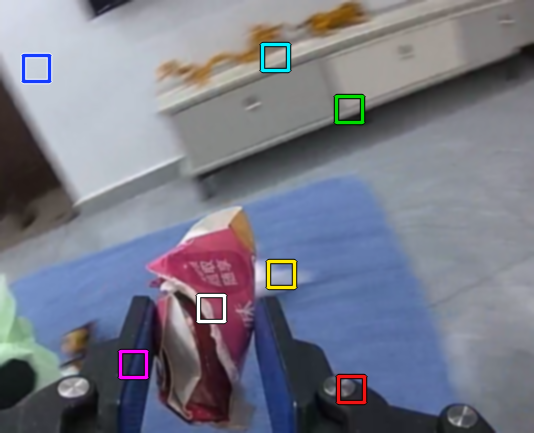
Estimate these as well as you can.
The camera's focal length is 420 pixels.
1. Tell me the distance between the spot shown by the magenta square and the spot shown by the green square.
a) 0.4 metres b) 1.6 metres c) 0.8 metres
b
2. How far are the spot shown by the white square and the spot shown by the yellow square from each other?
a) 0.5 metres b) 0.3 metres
b
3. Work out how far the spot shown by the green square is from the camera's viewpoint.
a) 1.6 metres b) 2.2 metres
a
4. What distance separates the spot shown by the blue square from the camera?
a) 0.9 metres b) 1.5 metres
b
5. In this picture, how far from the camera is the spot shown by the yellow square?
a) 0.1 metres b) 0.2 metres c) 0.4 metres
c
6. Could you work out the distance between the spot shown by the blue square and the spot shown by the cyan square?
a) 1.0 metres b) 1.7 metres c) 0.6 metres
a
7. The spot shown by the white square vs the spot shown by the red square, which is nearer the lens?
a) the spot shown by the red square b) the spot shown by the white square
a
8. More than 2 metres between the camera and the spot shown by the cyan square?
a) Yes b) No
b
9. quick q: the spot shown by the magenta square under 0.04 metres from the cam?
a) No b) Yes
a
